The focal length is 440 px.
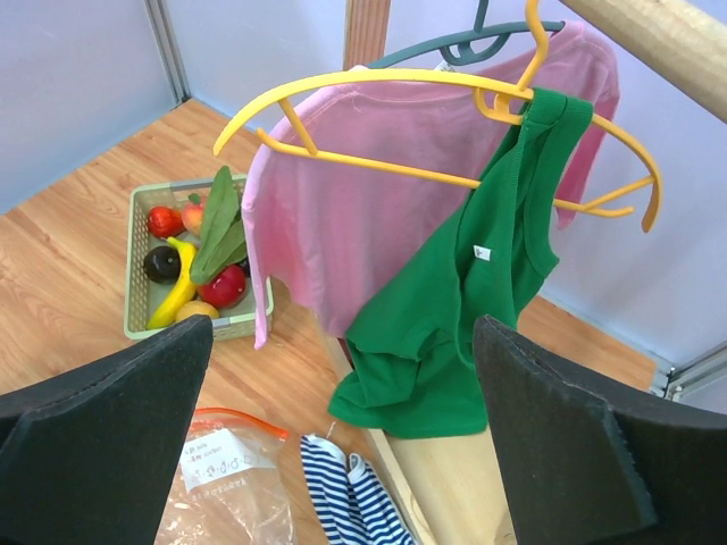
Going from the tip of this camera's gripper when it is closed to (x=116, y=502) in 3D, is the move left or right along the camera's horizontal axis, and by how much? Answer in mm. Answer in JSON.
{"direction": "left", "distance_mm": 45}

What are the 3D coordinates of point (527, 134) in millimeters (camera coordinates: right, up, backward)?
(117, 94, -307)

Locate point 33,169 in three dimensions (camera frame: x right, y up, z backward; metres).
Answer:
(-0.652, 0.199, -0.872)

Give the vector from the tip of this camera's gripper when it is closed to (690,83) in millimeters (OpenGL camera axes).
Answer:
(159, 105, -53)

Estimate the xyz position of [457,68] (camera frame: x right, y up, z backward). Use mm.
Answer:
(80, 166, -363)

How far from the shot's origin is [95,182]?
874 millimetres

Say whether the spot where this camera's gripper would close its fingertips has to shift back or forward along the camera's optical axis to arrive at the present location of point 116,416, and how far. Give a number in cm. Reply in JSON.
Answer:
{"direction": "back", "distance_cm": 5.8}

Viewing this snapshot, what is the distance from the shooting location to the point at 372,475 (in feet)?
1.87

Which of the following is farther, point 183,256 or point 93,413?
point 183,256

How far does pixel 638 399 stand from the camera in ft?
0.26

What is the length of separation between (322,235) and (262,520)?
0.34 m

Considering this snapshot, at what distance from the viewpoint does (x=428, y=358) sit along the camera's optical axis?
586mm

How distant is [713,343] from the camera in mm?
681

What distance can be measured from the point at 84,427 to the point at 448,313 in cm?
40.9

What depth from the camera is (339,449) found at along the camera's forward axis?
0.59m

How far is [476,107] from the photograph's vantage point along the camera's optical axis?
0.29 m

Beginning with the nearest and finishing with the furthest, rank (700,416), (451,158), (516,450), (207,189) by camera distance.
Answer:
(700,416), (516,450), (451,158), (207,189)

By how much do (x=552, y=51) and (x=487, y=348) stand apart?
0.33 metres

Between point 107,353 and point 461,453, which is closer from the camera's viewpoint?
point 461,453

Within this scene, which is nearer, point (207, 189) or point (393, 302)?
point (393, 302)

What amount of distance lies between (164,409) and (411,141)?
33.0cm

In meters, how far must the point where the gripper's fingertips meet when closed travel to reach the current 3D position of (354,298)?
0.41

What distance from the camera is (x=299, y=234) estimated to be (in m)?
0.42

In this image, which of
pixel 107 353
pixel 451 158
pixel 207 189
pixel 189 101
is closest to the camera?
pixel 451 158

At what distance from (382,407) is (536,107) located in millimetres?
444

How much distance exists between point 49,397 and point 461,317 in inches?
15.60

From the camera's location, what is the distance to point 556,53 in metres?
0.37
